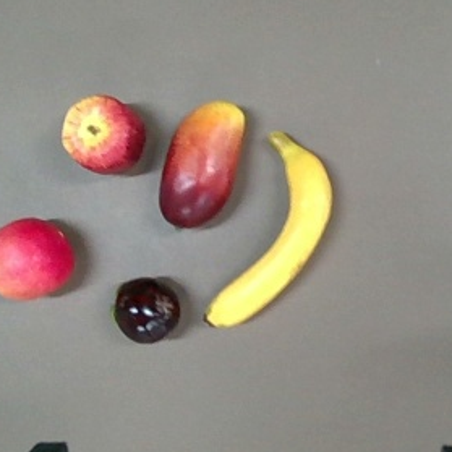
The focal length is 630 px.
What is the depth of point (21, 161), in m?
0.618
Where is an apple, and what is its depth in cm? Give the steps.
Position in the image: (102, 132)
Opposite edges: (63, 124), (143, 144)
Span in pixels = √((143 - 63)² + (144 - 124)²) = 82 px
Real span ≈ 7.0 cm
Depth = focal length × real span / span in pixels = 630 × 7.0 / 82 = 53.8 cm
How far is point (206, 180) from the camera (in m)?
0.552
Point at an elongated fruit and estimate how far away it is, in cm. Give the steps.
Position in the image: (200, 169)
Opposite edges: (188, 227), (214, 100)
Span in pixels = √((214 - 188)² + (227 - 100)²) = 130 px
Real span ≈ 11.6 cm
Depth = focal length × real span / span in pixels = 630 × 11.6 / 130 = 56.2 cm
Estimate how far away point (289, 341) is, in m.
0.605
